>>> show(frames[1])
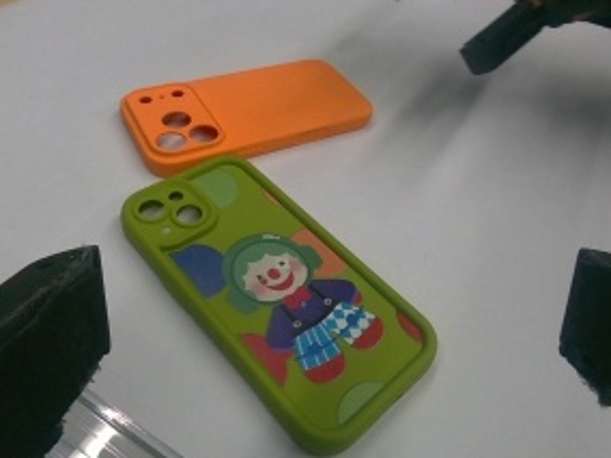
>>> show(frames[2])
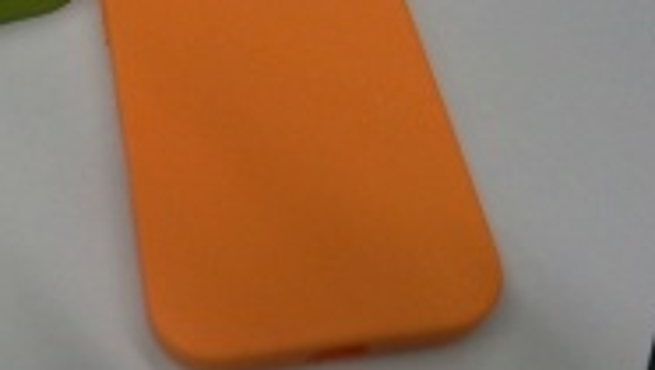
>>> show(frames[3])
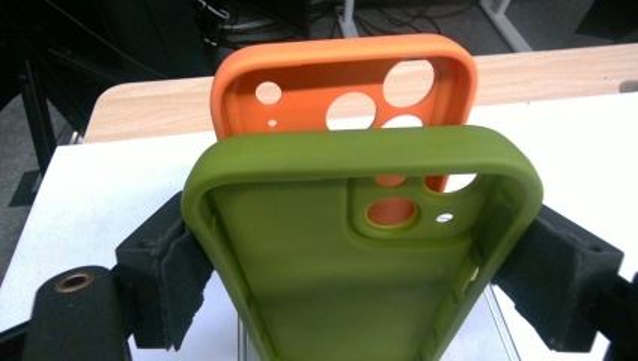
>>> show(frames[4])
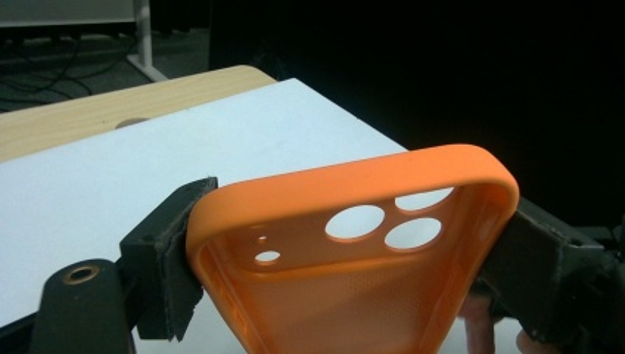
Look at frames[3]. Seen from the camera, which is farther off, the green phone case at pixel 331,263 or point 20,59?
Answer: Point 20,59
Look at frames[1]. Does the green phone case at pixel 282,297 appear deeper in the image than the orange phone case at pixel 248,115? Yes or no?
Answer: No
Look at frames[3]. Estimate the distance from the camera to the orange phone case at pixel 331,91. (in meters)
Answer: Around 0.099 m
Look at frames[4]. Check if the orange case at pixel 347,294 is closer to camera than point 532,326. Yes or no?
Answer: No
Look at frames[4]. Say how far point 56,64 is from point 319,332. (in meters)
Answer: Around 1.925 m
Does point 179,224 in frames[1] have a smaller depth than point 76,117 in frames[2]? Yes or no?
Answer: No
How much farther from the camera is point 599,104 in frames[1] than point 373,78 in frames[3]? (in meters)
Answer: 0.288 m
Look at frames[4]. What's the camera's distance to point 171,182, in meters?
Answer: Around 0.288 m
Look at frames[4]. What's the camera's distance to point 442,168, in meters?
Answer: Around 0.064 m
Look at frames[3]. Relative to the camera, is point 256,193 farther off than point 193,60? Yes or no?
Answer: No
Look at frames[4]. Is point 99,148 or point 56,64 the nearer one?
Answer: Point 99,148
